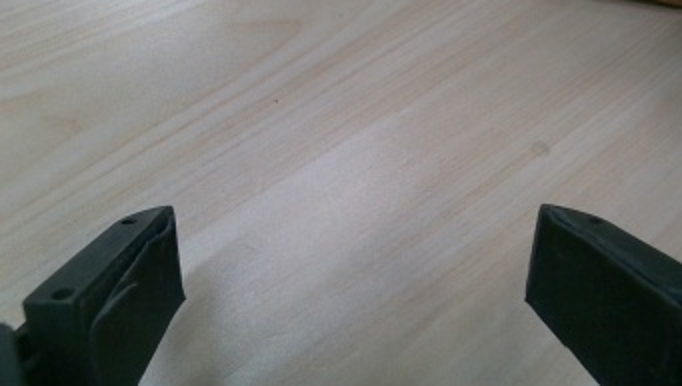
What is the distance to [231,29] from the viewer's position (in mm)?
152

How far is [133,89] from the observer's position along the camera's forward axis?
0.137m

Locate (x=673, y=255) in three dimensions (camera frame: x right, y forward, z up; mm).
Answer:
(102, 140, -19)

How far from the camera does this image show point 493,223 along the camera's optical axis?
0.444 ft

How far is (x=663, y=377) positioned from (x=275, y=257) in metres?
0.086

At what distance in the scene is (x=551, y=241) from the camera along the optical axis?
0.089 m

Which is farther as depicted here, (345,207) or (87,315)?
(345,207)

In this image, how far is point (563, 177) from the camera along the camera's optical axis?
146 millimetres

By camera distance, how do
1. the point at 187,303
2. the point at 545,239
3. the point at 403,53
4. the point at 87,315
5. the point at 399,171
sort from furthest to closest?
the point at 403,53
the point at 399,171
the point at 187,303
the point at 545,239
the point at 87,315

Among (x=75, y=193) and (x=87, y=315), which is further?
(x=75, y=193)

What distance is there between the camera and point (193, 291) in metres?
0.114

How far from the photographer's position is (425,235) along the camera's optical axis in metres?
0.130

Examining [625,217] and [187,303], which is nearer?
[187,303]

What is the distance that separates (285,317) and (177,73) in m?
0.087

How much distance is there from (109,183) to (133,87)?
35 millimetres

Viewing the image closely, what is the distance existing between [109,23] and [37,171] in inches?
2.33

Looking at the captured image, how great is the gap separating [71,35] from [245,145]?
0.074 m

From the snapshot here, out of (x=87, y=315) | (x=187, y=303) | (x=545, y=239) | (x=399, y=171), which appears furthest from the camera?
(x=399, y=171)

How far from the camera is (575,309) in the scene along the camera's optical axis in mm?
84

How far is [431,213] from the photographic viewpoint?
0.134m

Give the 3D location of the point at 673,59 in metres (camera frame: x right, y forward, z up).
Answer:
(0.128, 0.176, 0.052)

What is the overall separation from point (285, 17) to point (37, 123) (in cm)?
9.0

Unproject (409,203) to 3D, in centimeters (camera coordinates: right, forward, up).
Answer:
(2.0, 13.4, -0.3)
